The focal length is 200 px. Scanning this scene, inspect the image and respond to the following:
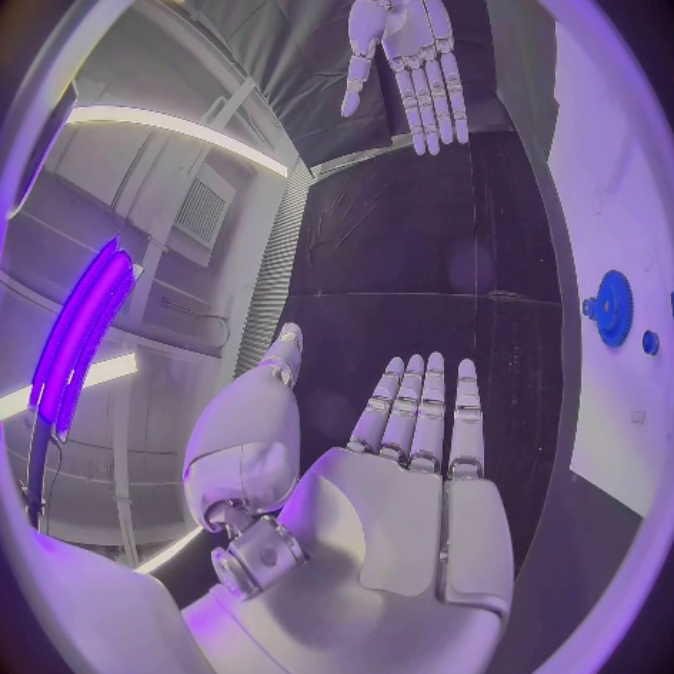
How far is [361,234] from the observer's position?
0.994m

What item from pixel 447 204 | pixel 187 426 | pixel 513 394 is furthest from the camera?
pixel 187 426

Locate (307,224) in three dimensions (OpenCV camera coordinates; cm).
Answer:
(-21.0, -64.0, 129.3)

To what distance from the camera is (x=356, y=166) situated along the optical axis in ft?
3.796

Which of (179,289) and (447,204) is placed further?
(179,289)

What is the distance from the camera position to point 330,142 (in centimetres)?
113.9

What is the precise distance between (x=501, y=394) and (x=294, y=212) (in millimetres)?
1644

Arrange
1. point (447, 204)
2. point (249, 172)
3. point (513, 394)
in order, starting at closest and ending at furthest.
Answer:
point (513, 394)
point (447, 204)
point (249, 172)

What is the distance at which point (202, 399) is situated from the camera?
146.7 centimetres

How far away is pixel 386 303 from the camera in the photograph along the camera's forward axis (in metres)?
0.843

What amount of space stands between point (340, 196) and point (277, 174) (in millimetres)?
1162

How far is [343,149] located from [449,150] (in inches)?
28.76

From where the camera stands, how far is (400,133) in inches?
36.80

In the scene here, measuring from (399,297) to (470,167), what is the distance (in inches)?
27.34

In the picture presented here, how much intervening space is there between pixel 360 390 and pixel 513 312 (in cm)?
68.6

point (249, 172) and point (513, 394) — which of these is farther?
point (249, 172)

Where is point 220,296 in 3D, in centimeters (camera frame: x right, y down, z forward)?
(-108.5, -30.6, 161.4)

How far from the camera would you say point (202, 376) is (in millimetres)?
1479

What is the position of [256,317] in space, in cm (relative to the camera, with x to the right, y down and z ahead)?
(-61.1, -11.8, 139.8)

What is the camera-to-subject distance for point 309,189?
142.1 centimetres

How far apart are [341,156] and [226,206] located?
1.256m

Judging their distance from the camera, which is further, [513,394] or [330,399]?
[330,399]

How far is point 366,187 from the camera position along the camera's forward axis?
1055 millimetres
